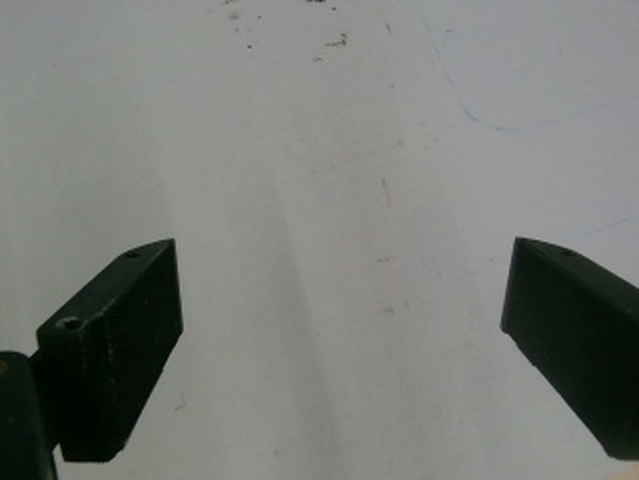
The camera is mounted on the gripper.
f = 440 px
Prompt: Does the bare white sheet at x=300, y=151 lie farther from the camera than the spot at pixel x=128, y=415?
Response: Yes.

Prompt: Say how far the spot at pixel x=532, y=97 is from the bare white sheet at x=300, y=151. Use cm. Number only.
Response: 15.1

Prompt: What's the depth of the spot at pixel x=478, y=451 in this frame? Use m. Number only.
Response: 0.227

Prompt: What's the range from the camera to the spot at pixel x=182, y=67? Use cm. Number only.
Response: 24.9

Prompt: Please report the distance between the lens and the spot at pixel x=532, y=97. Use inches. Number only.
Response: 10.8

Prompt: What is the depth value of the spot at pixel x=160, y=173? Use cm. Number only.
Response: 23.4

